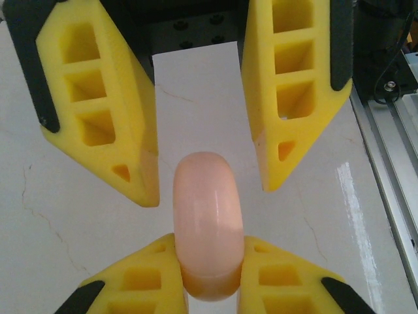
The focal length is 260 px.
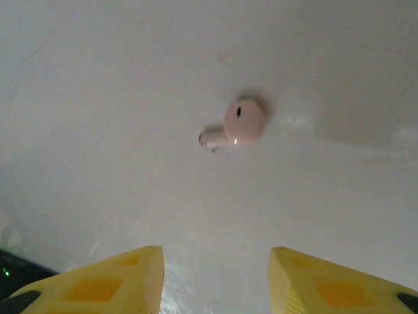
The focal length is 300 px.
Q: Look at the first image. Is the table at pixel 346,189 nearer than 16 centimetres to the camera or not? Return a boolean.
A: False
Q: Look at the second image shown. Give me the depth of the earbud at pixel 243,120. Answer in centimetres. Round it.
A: 11 centimetres.
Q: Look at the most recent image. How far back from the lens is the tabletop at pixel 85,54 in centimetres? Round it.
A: 14 centimetres.
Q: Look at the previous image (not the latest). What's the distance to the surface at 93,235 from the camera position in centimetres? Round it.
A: 32 centimetres.
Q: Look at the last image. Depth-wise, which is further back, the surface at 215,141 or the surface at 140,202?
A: The surface at 140,202.
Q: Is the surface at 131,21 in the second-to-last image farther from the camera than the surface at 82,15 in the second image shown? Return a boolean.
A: False
